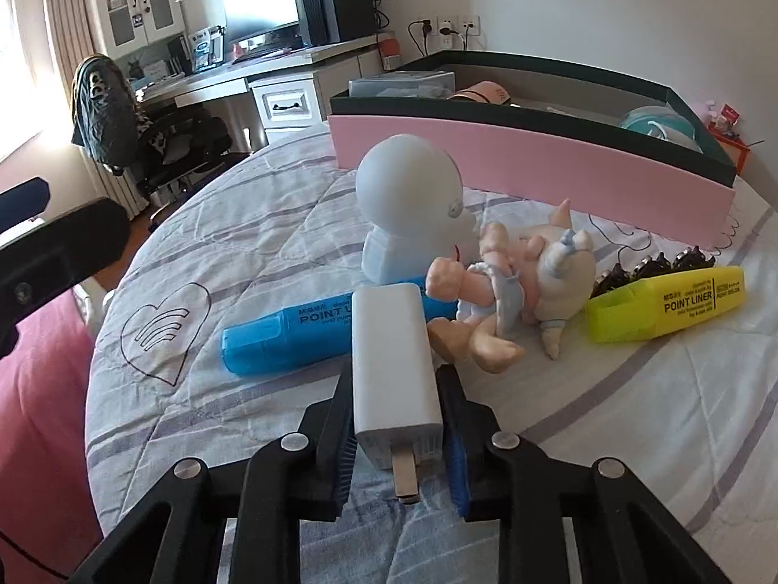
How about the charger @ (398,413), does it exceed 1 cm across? yes
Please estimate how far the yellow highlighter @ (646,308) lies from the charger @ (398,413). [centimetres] around 11.0 cm
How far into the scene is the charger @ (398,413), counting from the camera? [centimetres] around 8.4 cm
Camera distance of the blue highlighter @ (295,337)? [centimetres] around 13.1 cm
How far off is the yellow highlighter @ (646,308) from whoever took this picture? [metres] around 0.120 m
